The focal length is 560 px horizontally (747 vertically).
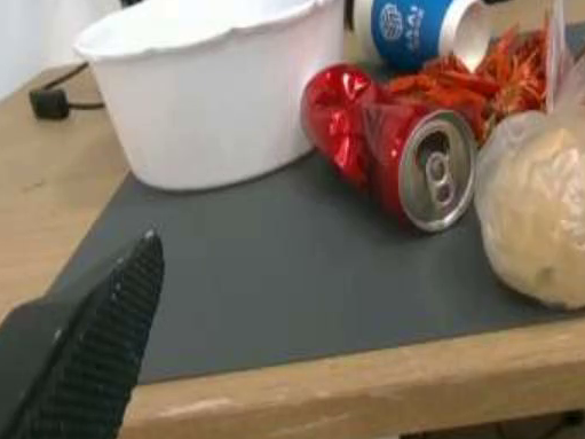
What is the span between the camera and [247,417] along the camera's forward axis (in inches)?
9.62

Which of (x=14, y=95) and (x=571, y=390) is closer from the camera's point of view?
(x=571, y=390)

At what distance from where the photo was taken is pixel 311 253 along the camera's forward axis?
0.33m

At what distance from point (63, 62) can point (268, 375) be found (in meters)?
0.78

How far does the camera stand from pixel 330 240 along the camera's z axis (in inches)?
13.08

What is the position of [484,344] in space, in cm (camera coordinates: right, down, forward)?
(8.4, 4.1, 23.7)

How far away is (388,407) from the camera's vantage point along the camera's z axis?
0.765 feet

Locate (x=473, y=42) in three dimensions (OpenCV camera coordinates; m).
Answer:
(0.166, -0.121, 0.491)

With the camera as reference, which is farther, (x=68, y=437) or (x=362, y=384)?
(x=362, y=384)

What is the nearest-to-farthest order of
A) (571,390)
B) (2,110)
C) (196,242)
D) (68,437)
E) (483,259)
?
(68,437)
(571,390)
(483,259)
(196,242)
(2,110)

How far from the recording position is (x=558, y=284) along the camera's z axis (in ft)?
0.75

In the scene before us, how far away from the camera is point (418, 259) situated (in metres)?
0.30

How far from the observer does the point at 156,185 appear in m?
0.44

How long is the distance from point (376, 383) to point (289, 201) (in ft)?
0.55

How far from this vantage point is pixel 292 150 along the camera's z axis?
0.42 metres

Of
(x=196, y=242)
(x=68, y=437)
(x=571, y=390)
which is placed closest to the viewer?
(x=68, y=437)

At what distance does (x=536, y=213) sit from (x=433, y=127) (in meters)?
0.09

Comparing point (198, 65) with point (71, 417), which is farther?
point (198, 65)

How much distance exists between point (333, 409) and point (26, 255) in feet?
0.91

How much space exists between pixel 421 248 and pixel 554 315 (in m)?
0.08

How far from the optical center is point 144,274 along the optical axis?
0.363ft

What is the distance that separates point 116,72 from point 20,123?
0.37m

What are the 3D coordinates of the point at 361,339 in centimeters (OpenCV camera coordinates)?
(3.2, 4.1, 25.7)
